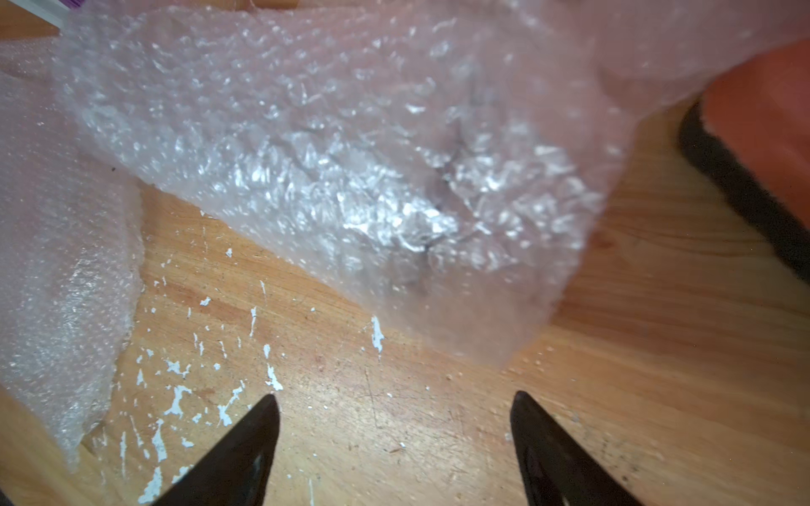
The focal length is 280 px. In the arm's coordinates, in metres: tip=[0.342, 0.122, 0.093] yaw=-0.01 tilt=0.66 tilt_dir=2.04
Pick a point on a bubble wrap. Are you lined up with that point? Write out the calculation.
Bubble wrap: pixel (88, 292)
Spot straight below the gripper: (442, 353)
Gap right in the picture ≈ -0.360 m
Gap up in the picture ≈ 0.025 m
Picture right, in the arm's axes = (cos(yaw), sin(yaw)) = (cos(-0.01), sin(-0.01)) = (1.000, -0.010)
Picture up, in the arm's axes = (-sin(yaw), cos(yaw)) = (0.010, 1.000)
Move = gap right · picture right + gap up · picture up = -0.360 · (1.000, -0.010) + 0.025 · (0.010, 1.000) = (-0.360, 0.029) m
Target = tip + move = (0.342, 0.122) + (-0.360, 0.029) = (-0.018, 0.151) m
Distance to move = √((-0.360)² + 0.029²) = 0.361 m
Lined up (within 0.02 m)? 0.361 ≥ 0.02, so no
